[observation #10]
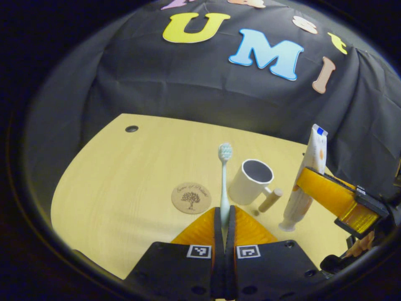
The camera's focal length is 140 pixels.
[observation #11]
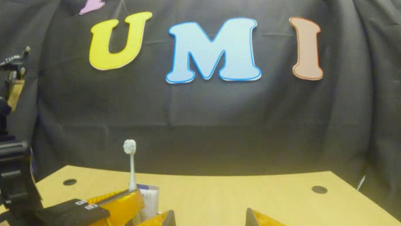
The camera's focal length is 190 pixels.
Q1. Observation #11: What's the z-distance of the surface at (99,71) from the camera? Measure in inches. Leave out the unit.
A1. 27.6

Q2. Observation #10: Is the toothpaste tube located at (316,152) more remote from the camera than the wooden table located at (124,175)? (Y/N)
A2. N.

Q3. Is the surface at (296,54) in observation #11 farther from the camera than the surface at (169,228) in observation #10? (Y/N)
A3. Y.

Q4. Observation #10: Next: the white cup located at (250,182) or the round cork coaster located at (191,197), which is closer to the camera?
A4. white cup

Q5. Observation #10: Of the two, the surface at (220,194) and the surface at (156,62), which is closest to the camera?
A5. surface at (220,194)

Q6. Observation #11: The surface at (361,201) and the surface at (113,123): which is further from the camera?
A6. surface at (113,123)

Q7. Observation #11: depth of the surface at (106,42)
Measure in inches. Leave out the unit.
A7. 27.8

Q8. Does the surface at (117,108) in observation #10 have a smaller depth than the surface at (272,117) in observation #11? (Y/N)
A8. N.

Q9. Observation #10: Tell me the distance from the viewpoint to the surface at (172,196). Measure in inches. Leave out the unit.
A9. 11.3

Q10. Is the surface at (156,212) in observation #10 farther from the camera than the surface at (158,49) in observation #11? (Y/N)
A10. N.

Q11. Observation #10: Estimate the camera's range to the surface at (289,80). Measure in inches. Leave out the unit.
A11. 22.7

